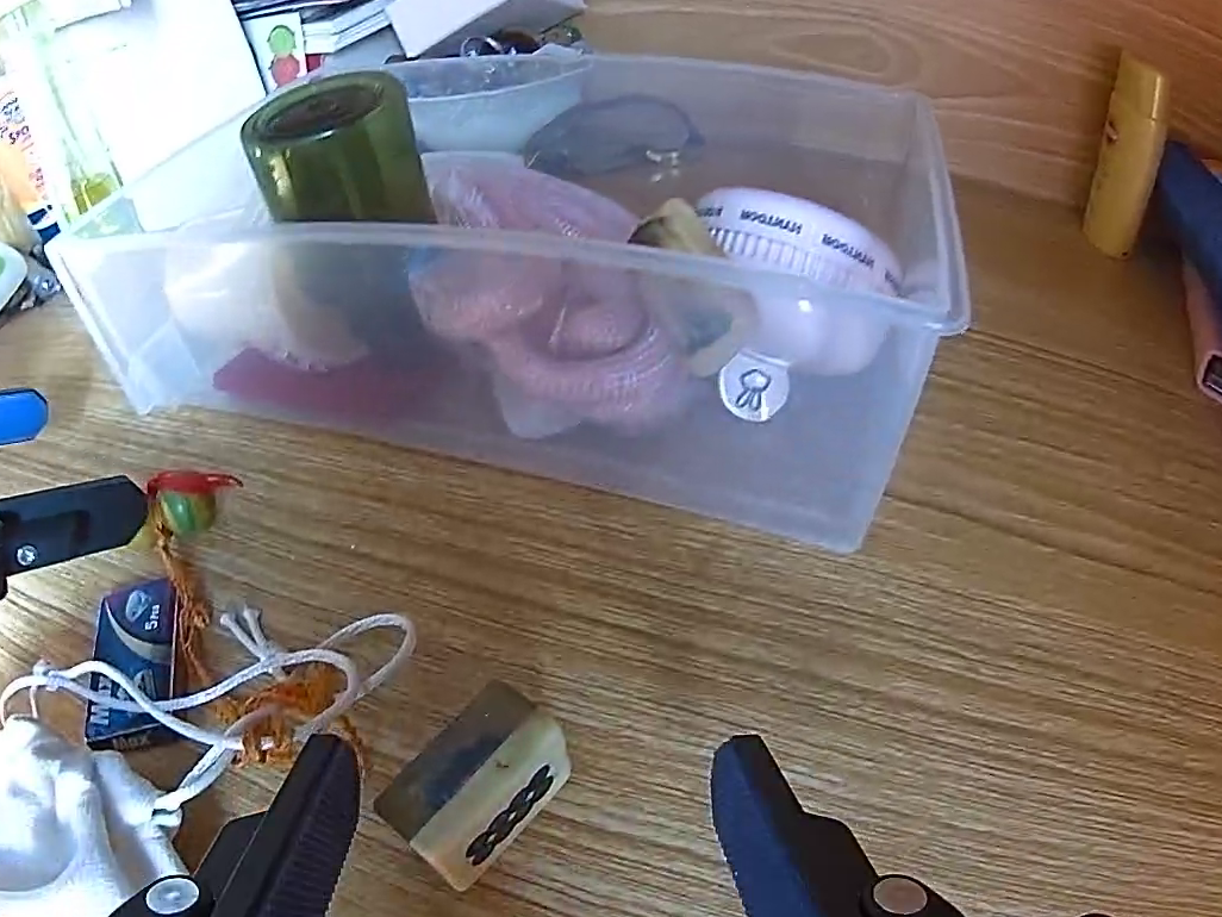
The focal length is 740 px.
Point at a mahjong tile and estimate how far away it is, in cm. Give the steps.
Pixel: (478, 792)
Opposite edges: (411, 851), (549, 713)
Apparent span = √((549 - 411)² + (851 - 713)²) = 195 px
Actual span ≈ 3.4 cm
Depth = focal length · actual span / apparent span = 740 · 3.4 / 195 = 12.9 cm
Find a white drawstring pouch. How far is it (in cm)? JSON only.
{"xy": [31, 828], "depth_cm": 10.5}
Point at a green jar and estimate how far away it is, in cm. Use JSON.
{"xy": [335, 149], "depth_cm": 14.0}
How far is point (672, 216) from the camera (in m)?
0.162
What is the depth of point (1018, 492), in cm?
17.4
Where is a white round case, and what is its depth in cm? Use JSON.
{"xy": [793, 256], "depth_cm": 15.6}
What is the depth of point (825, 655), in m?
0.155
